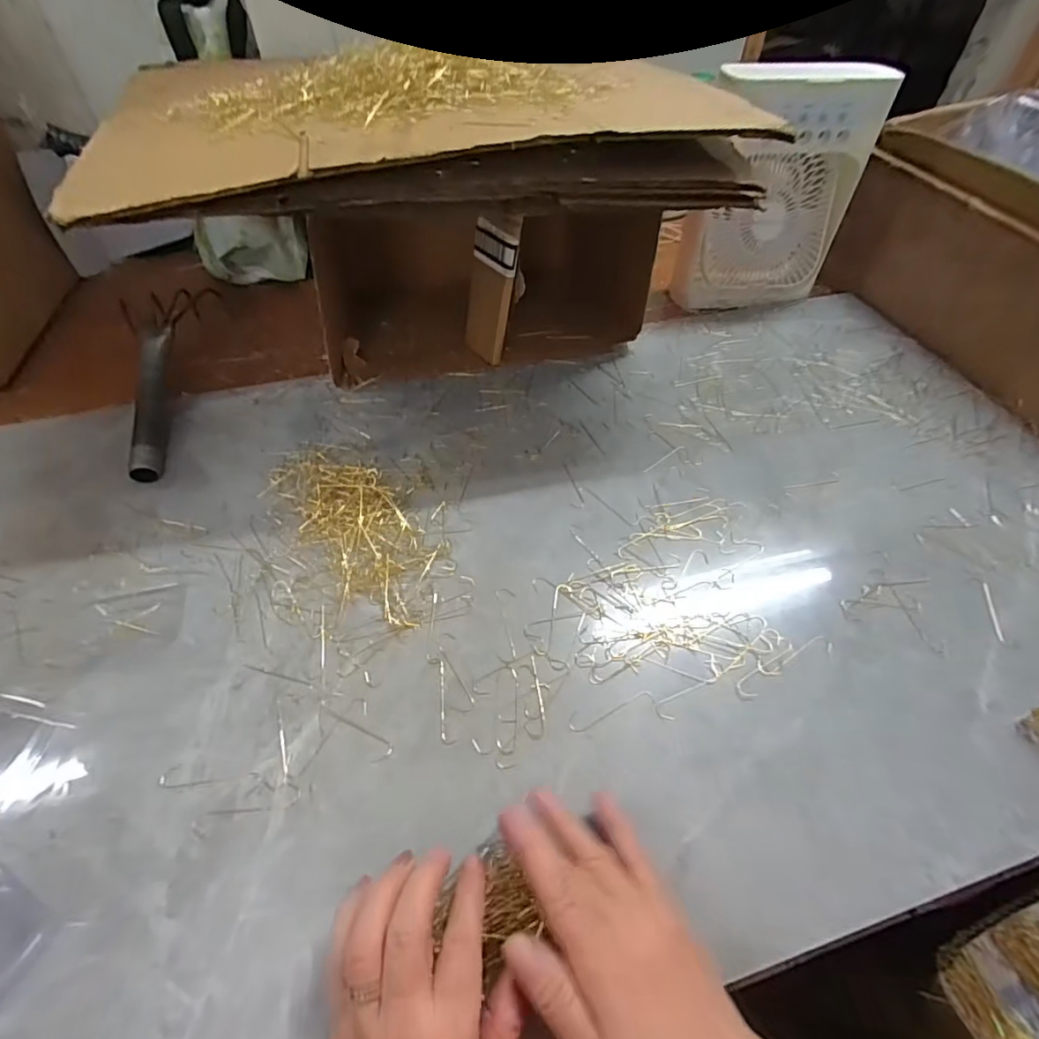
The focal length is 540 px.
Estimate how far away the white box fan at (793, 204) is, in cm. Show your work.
Edge pixels: (812, 62), (757, 306)
True size ≈ 31.3 cm
Size in pixels = √((812 - 757)² + (306 - 62)²) = 250 px
Depth = focal length · true size / size in pixels = 540 · 31.3 / 250 = 67.6 cm
